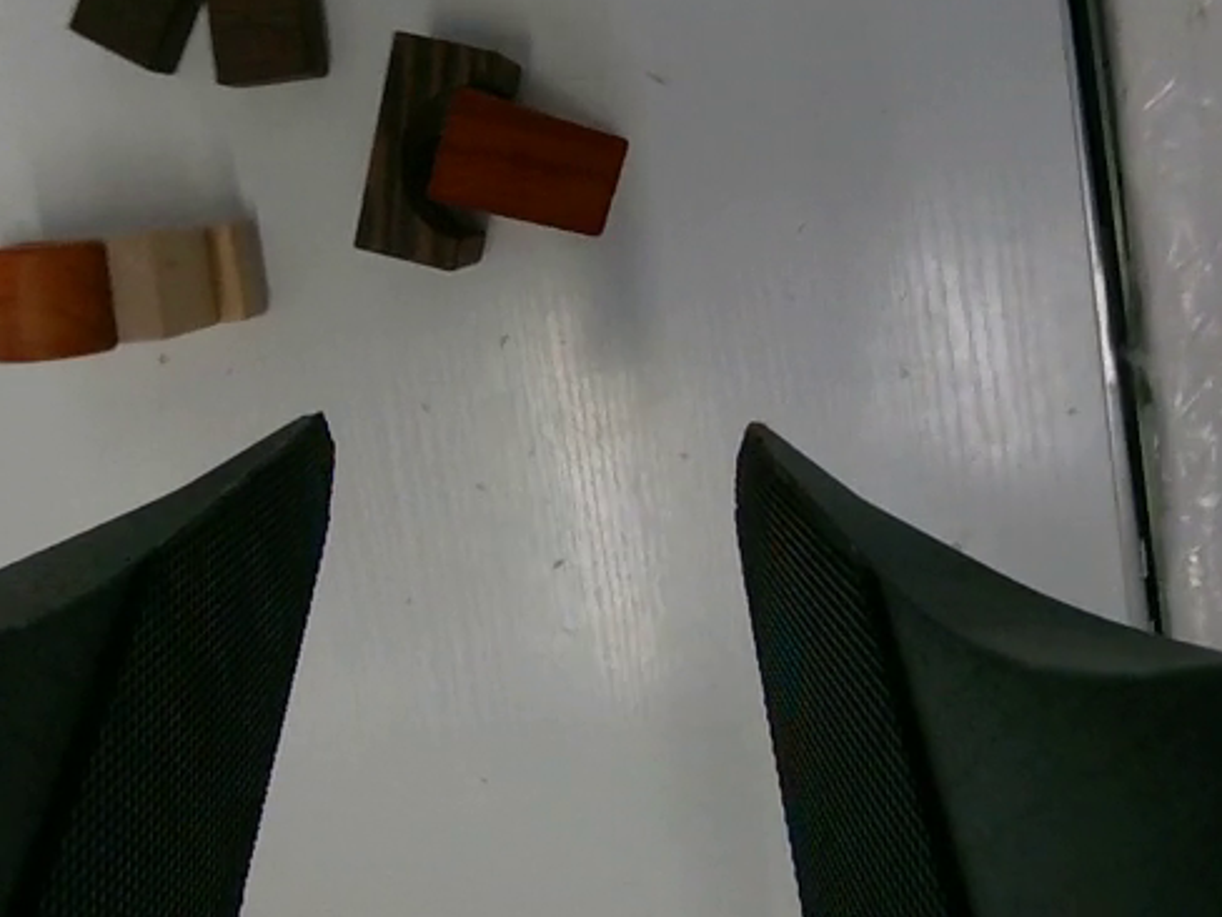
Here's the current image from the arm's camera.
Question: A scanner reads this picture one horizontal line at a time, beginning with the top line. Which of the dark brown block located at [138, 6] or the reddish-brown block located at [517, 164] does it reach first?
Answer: The dark brown block

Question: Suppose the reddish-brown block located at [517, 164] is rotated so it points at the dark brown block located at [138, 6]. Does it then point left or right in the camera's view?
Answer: Left

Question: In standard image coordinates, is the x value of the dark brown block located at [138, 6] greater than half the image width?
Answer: No

